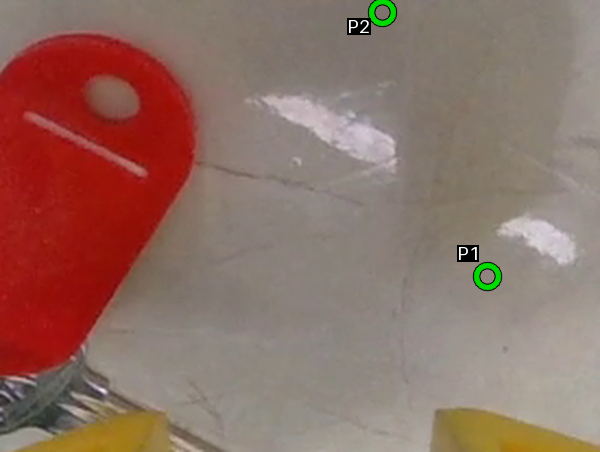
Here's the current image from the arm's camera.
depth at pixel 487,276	10.3 cm
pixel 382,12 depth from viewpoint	8.2 cm
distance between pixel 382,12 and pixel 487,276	3.7 cm
